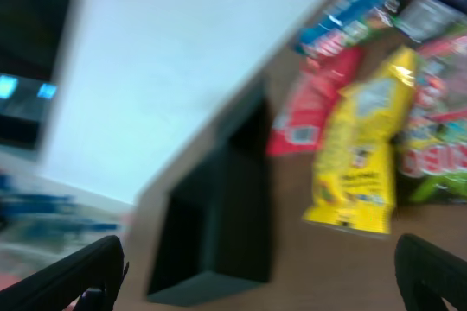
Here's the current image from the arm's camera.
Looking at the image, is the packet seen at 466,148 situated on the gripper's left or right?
right

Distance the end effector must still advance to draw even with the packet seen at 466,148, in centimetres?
about 12.0 centimetres

